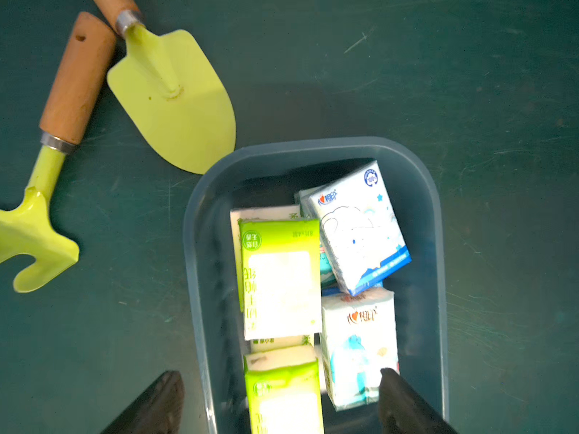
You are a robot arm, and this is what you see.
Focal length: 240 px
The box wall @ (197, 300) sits 14.0 centimetres from the camera.
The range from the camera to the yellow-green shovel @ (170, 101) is 18.3 centimetres.
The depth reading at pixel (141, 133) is 18.8 centimetres.
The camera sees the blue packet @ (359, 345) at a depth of 17.1 centimetres.
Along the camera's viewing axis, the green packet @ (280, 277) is 16.1 centimetres out.
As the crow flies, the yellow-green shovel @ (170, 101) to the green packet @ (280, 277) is 14.6 centimetres.
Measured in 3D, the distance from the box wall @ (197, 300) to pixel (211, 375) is 4.8 centimetres.
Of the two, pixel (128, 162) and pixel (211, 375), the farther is pixel (128, 162).
